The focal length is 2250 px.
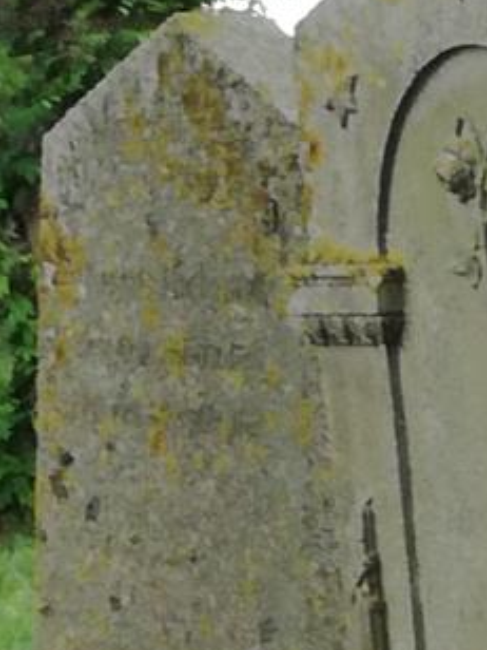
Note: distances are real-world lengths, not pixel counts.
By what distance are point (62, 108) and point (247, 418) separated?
4935 mm

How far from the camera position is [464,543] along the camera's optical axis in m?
3.56

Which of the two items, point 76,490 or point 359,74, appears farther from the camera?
point 76,490

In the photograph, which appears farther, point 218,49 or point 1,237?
point 1,237

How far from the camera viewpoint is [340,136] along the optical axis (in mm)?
3704

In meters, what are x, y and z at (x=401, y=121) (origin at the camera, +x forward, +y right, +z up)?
(3.58, 0.25, 0.32)

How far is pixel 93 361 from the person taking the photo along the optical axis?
4970 millimetres

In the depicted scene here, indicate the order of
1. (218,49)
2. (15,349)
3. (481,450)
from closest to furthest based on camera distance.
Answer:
(481,450), (218,49), (15,349)

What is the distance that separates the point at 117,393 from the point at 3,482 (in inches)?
182

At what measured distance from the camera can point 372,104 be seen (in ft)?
11.9

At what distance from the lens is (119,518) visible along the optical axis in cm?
492

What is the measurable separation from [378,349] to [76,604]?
1562 millimetres

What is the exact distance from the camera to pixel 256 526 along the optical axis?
15.2ft

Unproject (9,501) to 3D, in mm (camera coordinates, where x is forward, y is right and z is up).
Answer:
(9454, -982, -739)

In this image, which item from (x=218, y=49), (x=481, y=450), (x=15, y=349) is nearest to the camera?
(x=481, y=450)

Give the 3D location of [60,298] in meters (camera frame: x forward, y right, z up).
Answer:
(5.06, -0.41, 0.06)

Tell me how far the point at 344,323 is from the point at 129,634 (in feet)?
4.66

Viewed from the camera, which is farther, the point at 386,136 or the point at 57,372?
the point at 57,372

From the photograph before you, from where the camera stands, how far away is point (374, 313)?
11.9 ft

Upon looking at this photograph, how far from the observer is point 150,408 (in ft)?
15.9

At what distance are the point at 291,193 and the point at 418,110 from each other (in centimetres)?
100

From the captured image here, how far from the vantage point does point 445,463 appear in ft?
11.8

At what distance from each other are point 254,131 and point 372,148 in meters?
0.97
